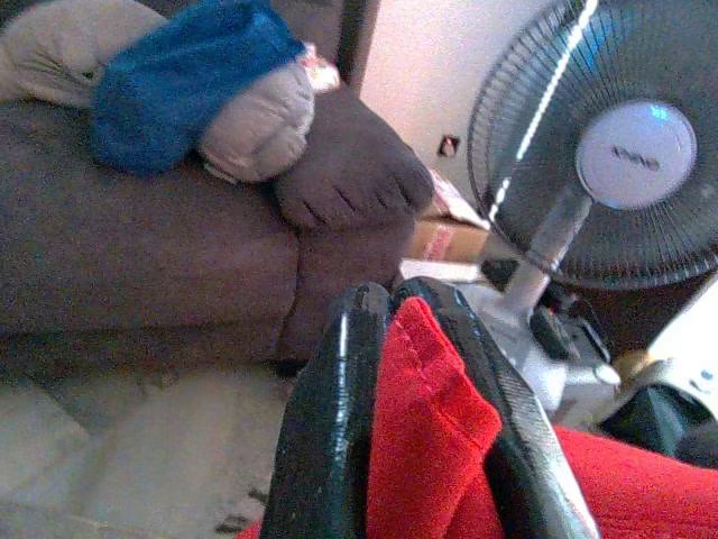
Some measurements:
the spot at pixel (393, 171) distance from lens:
73.6 centimeters
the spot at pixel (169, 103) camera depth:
66.5 centimeters
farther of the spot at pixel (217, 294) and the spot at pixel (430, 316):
the spot at pixel (217, 294)
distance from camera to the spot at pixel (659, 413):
118.5 centimeters
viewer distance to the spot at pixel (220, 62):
68.2 centimeters
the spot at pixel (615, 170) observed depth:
44.5 centimeters
